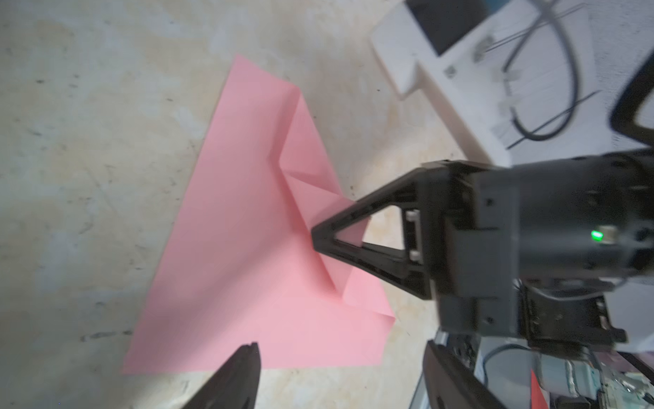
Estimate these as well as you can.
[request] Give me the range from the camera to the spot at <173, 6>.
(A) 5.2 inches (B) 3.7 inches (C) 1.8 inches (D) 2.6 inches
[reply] (A)
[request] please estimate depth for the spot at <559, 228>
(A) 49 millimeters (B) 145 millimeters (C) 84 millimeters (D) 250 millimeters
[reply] (C)
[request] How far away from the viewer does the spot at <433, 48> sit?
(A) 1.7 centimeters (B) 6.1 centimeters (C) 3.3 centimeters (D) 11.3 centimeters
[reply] (D)
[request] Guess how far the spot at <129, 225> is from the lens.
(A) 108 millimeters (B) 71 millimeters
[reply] (A)
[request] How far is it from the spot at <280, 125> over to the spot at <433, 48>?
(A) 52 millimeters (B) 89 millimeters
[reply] (B)
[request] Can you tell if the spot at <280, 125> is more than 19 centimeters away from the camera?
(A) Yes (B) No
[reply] (B)
